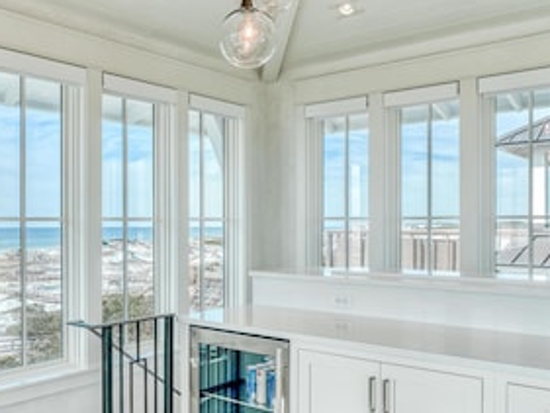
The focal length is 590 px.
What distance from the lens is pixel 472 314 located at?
2735 mm

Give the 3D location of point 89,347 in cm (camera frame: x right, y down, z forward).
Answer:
(-113, 85, 345)

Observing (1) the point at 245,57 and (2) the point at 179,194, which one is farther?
(2) the point at 179,194

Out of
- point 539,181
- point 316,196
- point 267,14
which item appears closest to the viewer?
point 267,14

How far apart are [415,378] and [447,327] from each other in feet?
1.76

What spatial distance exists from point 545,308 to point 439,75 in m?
2.05

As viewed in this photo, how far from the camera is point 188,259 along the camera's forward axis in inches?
166

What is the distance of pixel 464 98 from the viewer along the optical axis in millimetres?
4053

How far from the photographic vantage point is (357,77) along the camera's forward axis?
4521 mm

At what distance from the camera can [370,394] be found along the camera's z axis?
2.38 meters

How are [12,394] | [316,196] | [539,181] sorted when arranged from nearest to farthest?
[12,394] < [539,181] < [316,196]

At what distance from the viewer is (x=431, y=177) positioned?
4.24 metres

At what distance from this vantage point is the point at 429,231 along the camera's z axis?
4.22 metres

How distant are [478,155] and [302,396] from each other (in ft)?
7.27

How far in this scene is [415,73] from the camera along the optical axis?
13.9 ft

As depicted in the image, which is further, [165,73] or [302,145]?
[302,145]

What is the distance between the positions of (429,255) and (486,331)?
1.58m

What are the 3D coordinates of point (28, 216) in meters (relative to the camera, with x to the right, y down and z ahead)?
(-1.40, 0.06, 3.24)

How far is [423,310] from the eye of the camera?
286 centimetres

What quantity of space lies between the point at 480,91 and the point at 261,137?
1707 mm

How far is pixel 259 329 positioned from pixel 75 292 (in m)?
1.36

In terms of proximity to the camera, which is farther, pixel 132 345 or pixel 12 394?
pixel 132 345

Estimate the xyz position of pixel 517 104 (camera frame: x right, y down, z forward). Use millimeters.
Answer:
(1528, -635, 3970)
